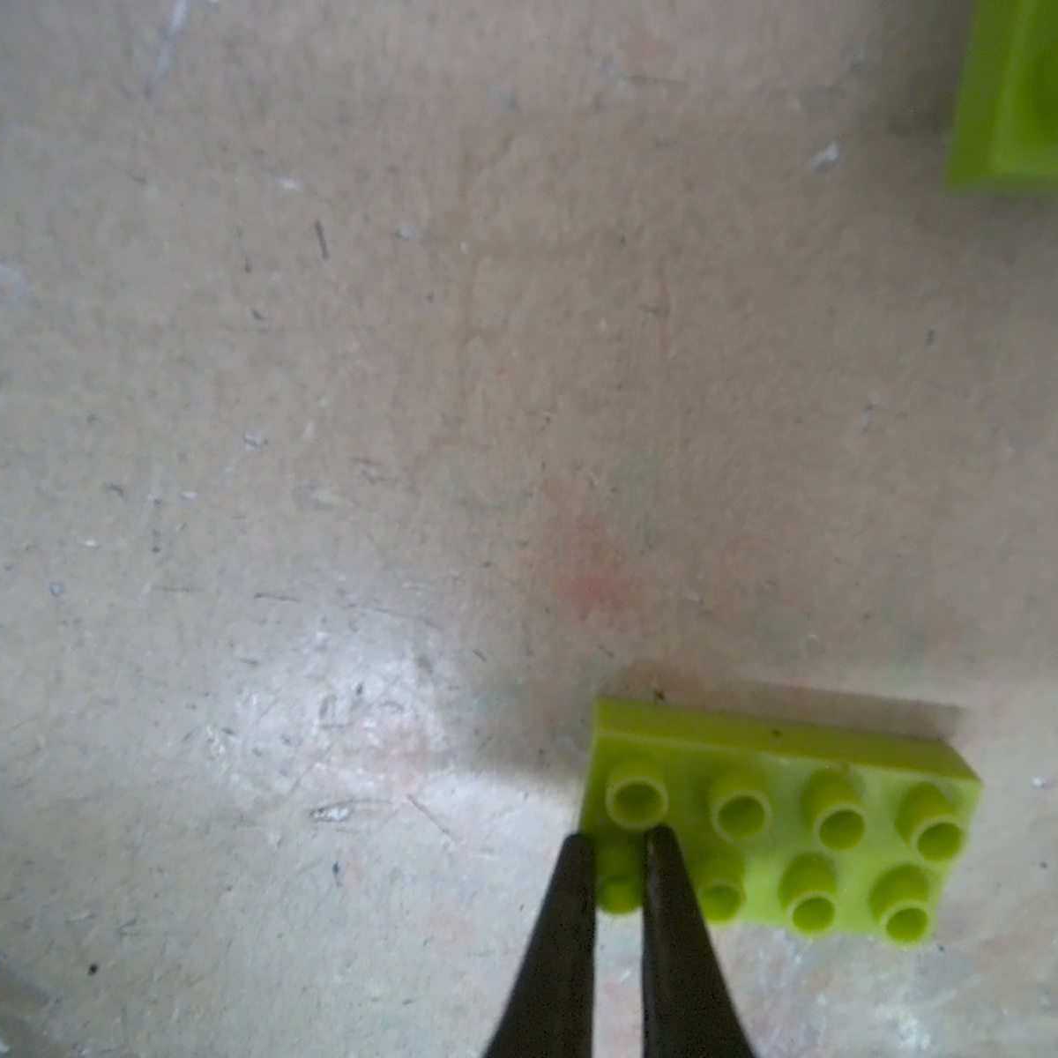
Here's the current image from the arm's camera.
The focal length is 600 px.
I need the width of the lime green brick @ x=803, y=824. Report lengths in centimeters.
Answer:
3 centimeters
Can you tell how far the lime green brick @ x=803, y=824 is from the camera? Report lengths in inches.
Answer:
4 inches
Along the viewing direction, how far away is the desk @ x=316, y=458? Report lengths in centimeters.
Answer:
9 centimeters
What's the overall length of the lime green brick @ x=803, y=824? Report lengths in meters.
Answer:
0.06 meters
